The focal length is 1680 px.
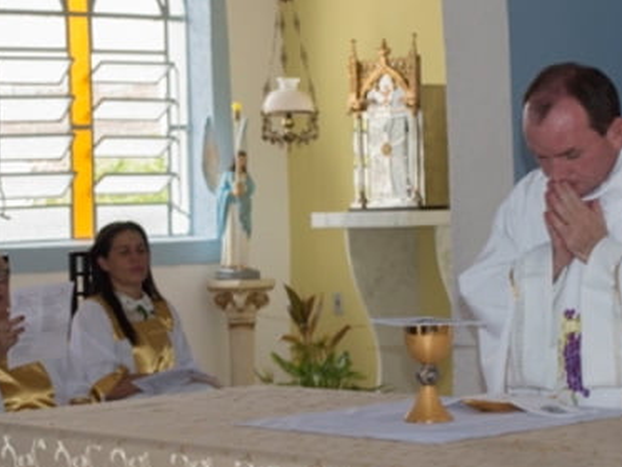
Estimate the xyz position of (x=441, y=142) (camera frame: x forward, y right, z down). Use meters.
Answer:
(10.25, 0.79, -0.55)

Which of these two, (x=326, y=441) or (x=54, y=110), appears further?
(x=54, y=110)

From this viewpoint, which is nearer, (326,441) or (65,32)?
(326,441)

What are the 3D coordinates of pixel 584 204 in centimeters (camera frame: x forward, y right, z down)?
(364, 59, -6)

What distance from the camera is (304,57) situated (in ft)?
37.5

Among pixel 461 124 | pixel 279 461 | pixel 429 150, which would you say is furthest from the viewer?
pixel 429 150

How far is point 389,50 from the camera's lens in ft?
34.3

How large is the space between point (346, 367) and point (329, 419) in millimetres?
7491

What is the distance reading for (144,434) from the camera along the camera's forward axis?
3125 mm

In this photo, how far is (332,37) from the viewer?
36.7 ft

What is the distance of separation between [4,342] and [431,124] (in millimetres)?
5030

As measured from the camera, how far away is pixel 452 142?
5.54 meters

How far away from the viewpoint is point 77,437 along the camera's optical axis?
3175 mm

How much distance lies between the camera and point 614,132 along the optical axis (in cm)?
366

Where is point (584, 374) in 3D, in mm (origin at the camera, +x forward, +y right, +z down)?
(3618, 584, 301)

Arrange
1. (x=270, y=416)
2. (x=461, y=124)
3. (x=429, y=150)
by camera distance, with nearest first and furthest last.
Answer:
(x=270, y=416), (x=461, y=124), (x=429, y=150)

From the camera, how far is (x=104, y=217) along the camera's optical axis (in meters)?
11.3

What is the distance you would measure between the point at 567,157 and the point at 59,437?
4.06ft

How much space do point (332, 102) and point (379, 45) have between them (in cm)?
69

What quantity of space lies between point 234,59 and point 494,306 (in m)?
7.77

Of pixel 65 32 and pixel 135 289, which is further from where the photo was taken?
pixel 65 32

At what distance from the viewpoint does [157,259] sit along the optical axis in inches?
437

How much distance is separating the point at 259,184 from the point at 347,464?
351 inches
